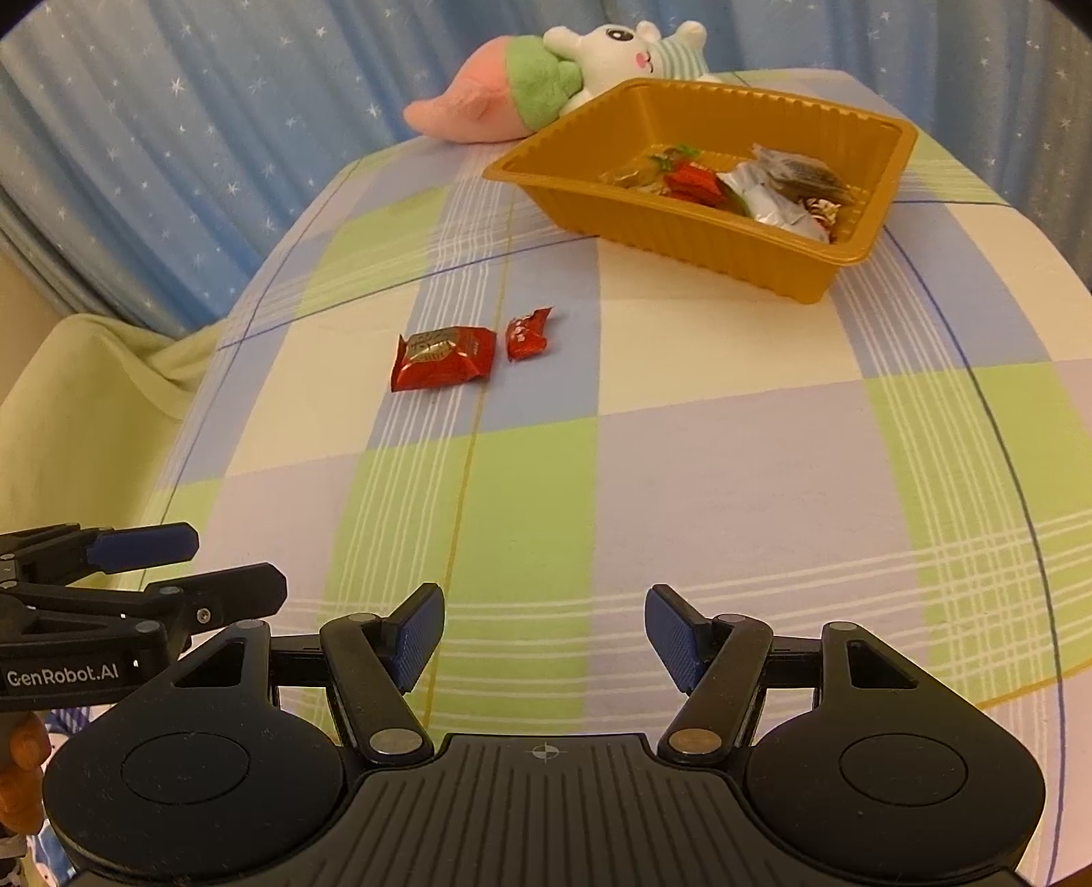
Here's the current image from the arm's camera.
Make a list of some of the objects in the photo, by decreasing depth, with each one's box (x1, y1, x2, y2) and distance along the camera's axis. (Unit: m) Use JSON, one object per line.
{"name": "pink green plush toy", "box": [403, 21, 717, 143], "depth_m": 0.432}
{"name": "white plush toy", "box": [544, 21, 720, 115], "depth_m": 0.409}
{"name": "orange plastic basket", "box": [484, 80, 917, 303], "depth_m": 0.367}
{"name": "red snack packet", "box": [664, 162, 724, 207], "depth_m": 0.315}
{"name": "red snack packet", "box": [506, 307, 552, 361], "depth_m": 0.303}
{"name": "red snack packet", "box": [391, 327, 496, 392], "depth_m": 0.299}

